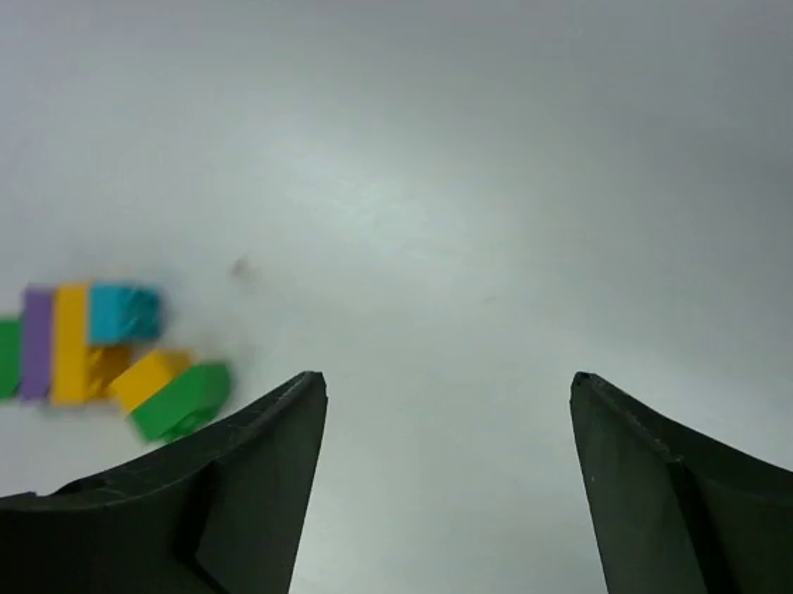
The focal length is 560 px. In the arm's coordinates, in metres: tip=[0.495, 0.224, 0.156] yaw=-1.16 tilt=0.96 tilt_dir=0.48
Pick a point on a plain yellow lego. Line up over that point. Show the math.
Plain yellow lego: pixel (158, 368)
Spot straight below the gripper: (475, 373)
Error right in the picture: about -0.161 m
Error up in the picture: about 0.003 m
Picture right, in the arm's axes = (cos(yaw), sin(yaw)) = (cos(-1.16), sin(-1.16)) = (0.399, -0.917)
Picture up, in the arm's axes = (-sin(yaw), cos(yaw)) = (0.917, 0.399)
Move = error right * picture right + error up * picture up = -0.161 * (0.399, -0.917) + 0.003 * (0.917, 0.399) = (-0.061, 0.149) m
New position = tip + move = (0.495, 0.224) + (-0.061, 0.149) = (0.434, 0.373) m
Distance to move = sqrt((-0.061)^2 + 0.149^2) = 0.161 m
Lined up before the move (within 0.02 m)? 0.161 >= 0.02, so no
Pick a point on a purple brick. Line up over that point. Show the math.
Purple brick: pixel (38, 300)
Spot straight below the gripper: (475, 373)
Error right in the picture: about -0.233 m
Error up in the picture: about 0.039 m
Picture right, in the arm's axes = (cos(yaw), sin(yaw)) = (cos(-1.16), sin(-1.16)) = (0.399, -0.917)
Picture up, in the arm's axes = (-sin(yaw), cos(yaw)) = (0.917, 0.399)
Move = error right * picture right + error up * picture up = -0.233 * (0.399, -0.917) + 0.039 * (0.917, 0.399) = (-0.057, 0.229) m
New position = tip + move = (0.495, 0.224) + (-0.057, 0.229) = (0.438, 0.453) m
Distance to move = sqrt((-0.057)^2 + 0.229^2) = 0.236 m
Lined up before the move (within 0.02 m)? 0.236 >= 0.02, so no
